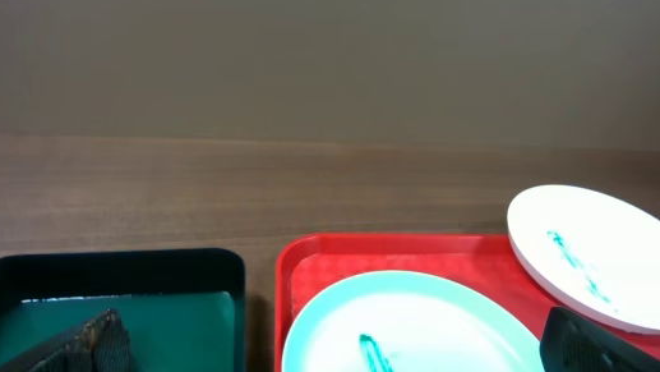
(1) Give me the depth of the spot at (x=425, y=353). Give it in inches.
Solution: Depth: 11.8 inches.
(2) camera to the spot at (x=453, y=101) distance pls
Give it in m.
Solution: Roughly 0.622 meters.
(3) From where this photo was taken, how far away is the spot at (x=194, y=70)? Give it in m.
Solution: 0.545 meters, roughly.
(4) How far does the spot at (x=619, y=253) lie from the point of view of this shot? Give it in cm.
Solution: About 41.2 centimeters.
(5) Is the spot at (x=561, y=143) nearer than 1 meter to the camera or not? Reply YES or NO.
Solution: YES
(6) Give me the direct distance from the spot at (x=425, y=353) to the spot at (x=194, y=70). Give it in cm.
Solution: Estimated: 44.2 centimeters.
